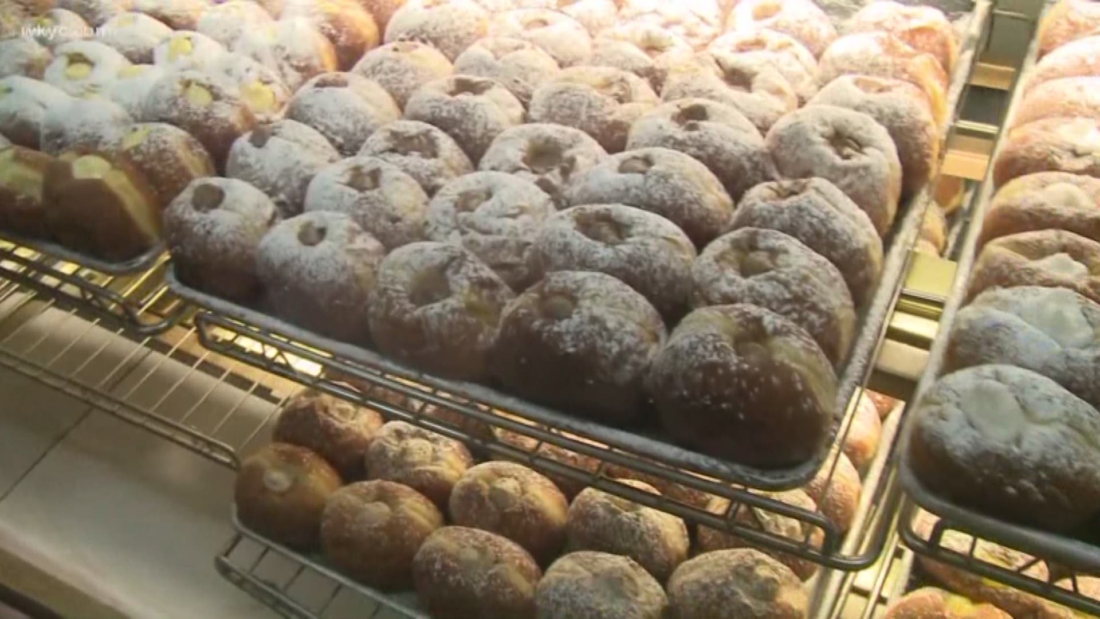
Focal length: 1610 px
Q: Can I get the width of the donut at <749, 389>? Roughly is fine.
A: The span of the donut at <749, 389> from edge to edge is 3 in.
